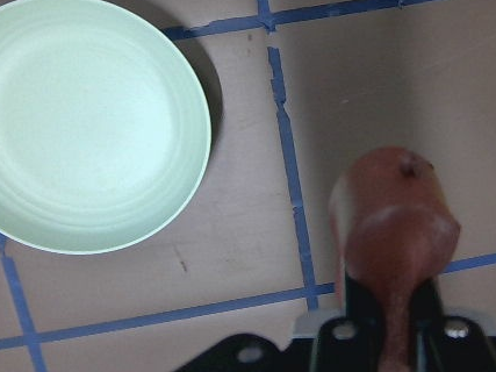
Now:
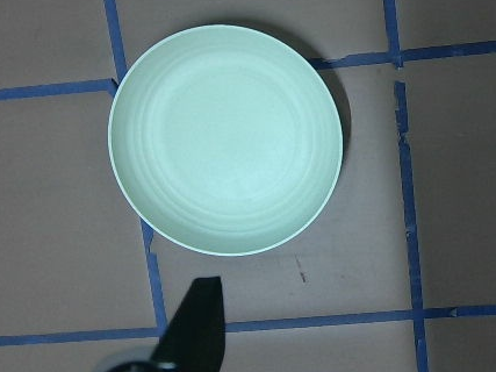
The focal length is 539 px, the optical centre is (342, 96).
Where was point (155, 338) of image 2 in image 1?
[21, 348]
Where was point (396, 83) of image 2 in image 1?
[269, 49]
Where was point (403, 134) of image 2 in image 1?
[281, 104]
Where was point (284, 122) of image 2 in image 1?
[144, 100]
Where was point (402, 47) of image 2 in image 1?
[273, 9]
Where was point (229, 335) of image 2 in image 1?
[107, 335]
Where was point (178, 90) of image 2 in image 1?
[12, 71]
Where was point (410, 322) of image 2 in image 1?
[303, 300]
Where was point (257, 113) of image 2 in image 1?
[111, 92]
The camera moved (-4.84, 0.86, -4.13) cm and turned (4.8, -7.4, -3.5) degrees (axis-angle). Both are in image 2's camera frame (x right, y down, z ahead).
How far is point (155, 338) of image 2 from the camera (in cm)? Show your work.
In image 1: (21, 348)
Lens distortion: small
Corrected for the turn = (21, 348) rotated by (-4.8, 7.4, 3.5) degrees = (83, 368)
Disparity in x = 83 - 155 = -72 px
Pixels from centre = 83 - 342 = -259 px
Depth = (focal length * move right - pixels from centre * move ahead) / disparity = (539 * (-4.84) - (-259) * (-4.13)) / (-72) = (-2608.76 - 1069.67) / (-72) = -3678.43 / (-72) = 51.1 cm
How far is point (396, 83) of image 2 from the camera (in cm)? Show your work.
In image 1: (269, 49)
Lens distortion: small
Corrected for the turn = (269, 49) rotated by (-4.8, 7.4, 3.5) degrees = (341, 92)
Disparity in x = 341 - 396 = -55 px
Pixels from centre = 341 - 342 = -1 px
Depth = (focal length * move right - pixels from centre * move ahead) / disparity = (539 * (-4.84) - (-1) * (-4.13)) / (-55) = (-2608.76 - 4.13) / (-55) = -2612.89 / (-55) = 47.5 cm
